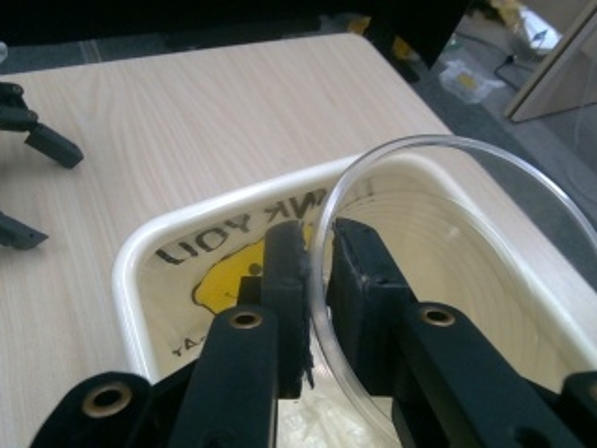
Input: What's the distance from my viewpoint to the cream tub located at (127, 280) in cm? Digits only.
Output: 14.1
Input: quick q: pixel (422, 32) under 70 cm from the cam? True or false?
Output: False
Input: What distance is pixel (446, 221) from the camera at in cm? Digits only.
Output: 19.5
